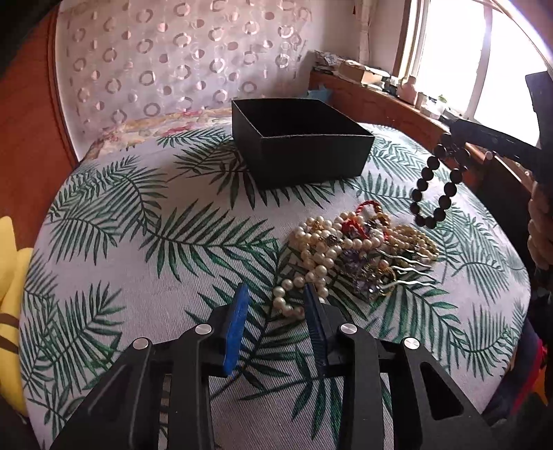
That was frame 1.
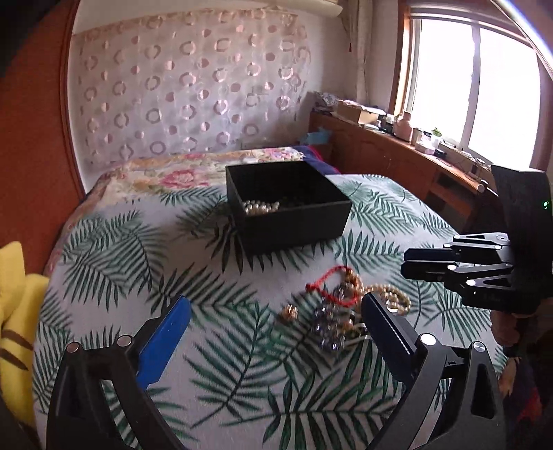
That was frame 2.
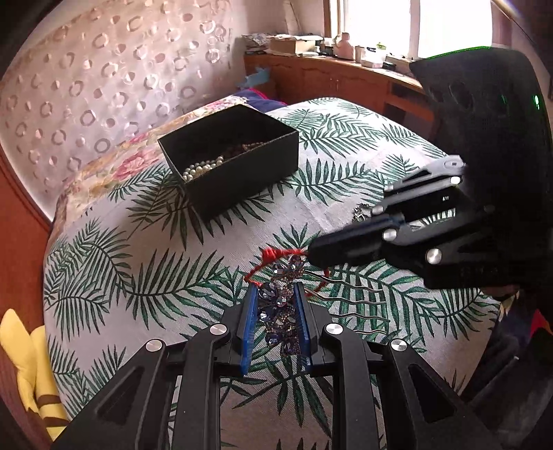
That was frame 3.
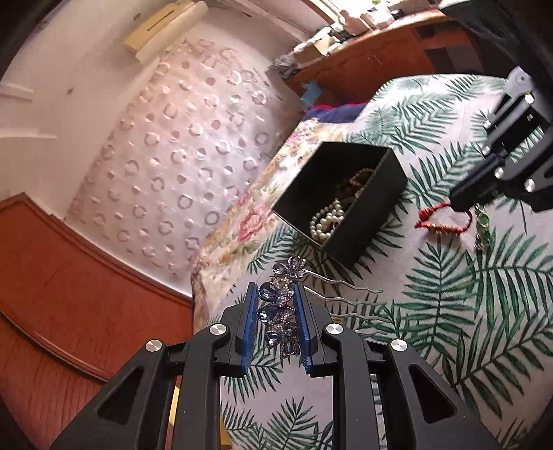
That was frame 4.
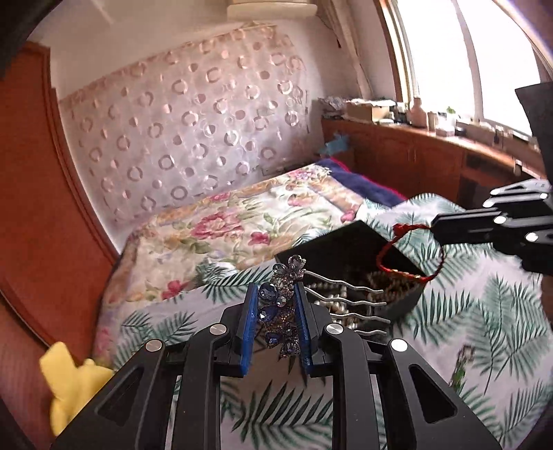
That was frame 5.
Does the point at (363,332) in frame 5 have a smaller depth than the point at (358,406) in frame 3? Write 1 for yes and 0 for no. 0
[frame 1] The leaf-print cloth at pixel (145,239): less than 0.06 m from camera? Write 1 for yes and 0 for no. 0
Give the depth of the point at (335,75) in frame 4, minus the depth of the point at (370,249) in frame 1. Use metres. 1.161 m
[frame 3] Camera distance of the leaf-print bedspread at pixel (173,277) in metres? approximately 0.174 m
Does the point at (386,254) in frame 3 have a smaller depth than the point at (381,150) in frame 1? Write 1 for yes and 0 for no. 1
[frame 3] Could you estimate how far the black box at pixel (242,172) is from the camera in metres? approximately 0.193 m
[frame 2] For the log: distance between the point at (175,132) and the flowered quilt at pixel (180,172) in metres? approximately 0.929 m
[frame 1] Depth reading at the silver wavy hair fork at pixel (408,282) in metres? approximately 0.146 m
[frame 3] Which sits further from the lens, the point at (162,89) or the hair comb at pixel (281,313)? the point at (162,89)
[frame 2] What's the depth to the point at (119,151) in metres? approximately 1.481 m
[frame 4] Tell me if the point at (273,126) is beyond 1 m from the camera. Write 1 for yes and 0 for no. 1
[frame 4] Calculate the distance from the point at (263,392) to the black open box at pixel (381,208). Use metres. approximately 0.251 m
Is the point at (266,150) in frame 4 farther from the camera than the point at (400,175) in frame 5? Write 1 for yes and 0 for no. 1
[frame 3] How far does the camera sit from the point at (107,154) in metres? approximately 0.934 m
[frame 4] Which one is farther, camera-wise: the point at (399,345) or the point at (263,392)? the point at (263,392)
